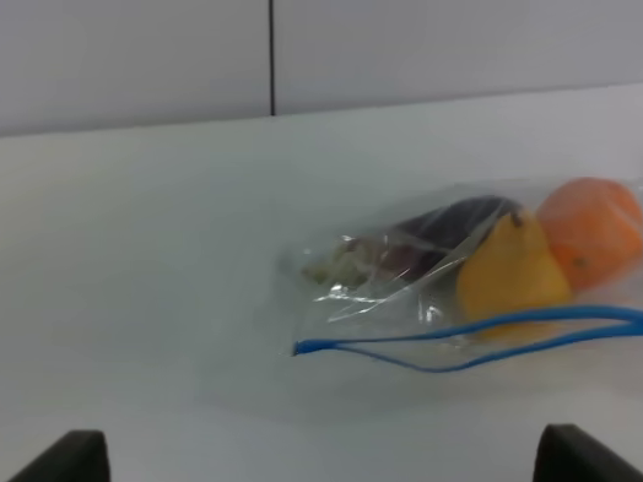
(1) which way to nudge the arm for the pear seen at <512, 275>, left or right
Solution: right
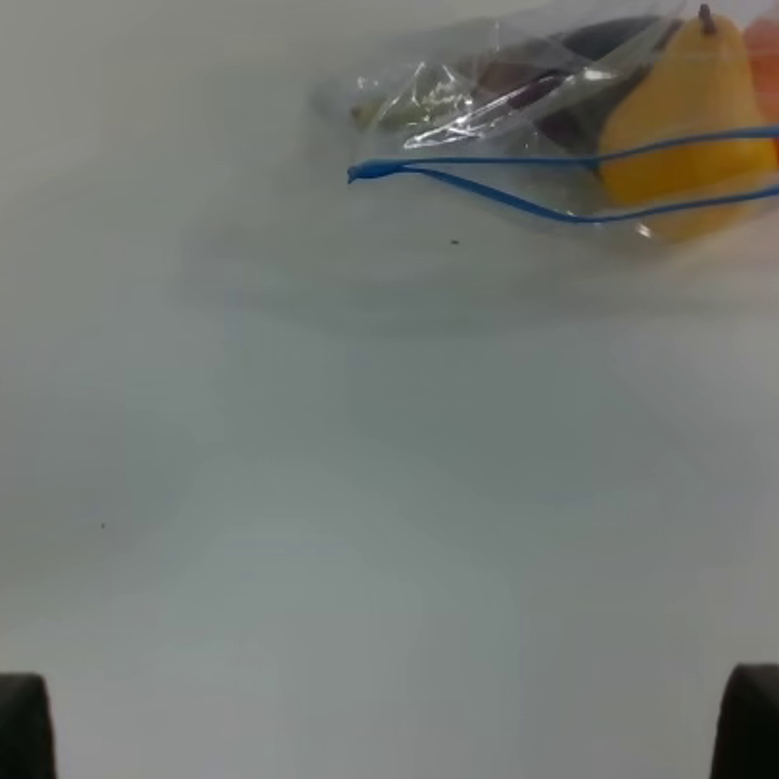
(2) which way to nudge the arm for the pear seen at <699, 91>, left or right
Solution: right
